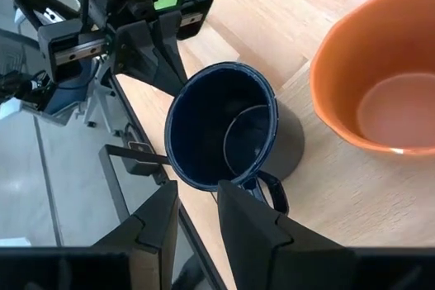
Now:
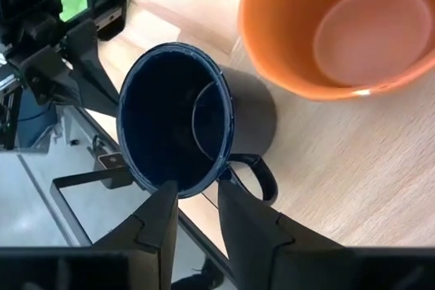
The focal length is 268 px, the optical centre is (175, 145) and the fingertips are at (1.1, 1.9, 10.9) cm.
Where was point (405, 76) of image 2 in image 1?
out of view
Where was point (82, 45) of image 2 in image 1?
[166, 31]
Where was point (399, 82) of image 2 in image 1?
[428, 150]
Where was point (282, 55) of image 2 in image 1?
[334, 104]
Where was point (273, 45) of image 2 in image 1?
[330, 92]
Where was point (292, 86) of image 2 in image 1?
[338, 128]
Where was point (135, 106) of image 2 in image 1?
[190, 102]
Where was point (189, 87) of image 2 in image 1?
[233, 102]
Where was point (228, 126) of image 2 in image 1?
[267, 145]
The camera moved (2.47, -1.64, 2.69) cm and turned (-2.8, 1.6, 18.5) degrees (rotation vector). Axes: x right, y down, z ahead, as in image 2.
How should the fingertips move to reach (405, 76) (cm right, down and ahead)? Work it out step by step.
Same point in image 1: out of view, so can't triangulate
Depth by eye ≈ 9.2 cm
Right of the camera = (x − centre x) × depth / focal length = (405 − 175) × 9.2 / 268 = 7.9 cm
Down from the camera = (y − centre y) × depth / focal length = (76 − 145) × 9.2 / 268 = -2.4 cm
From the fingertips = (right, down, depth) − fingertips = (7.9, -2.4, 9.2) − (1.1, 1.9, 10.9) = (6.8, -4.3, -1.7) cm
Would the fingertips close on that exact spot? no
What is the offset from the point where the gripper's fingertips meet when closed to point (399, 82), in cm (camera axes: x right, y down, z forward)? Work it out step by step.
Same point in image 1: (428, 150)
Lens distortion: small
With the camera's turn undone = (428, 150) rotated by (2.8, -1.6, -18.5) degrees = (403, 59)
Shift in y = 59 − 82 = -23 px
Pixels from centre = 59 − 145 = -86 px
Depth = (focal length × move down − pixels from centre × move ahead) / shift = (268 × (-1.64) − (-86) × 2.69) / (-23) = (-439.52 − (-231.34)) / (-23) = -208.18 / (-23) = 9.1 cm
Right of the camera = (x − centre x) × depth / focal length = (399 − 175) × 9.1 / 268 = 7.6 cm
Down from the camera = (y − centre y) × depth / focal length = (82 − 145) × 9.1 / 268 = -2.1 cm
From the fingertips = (right, down, depth) − fingertips = (7.6, -2.1, 9.1) − (1.1, 1.9, 10.9) = (6.5, -4.0, -1.8) cm
Would the fingertips close on that exact spot? no
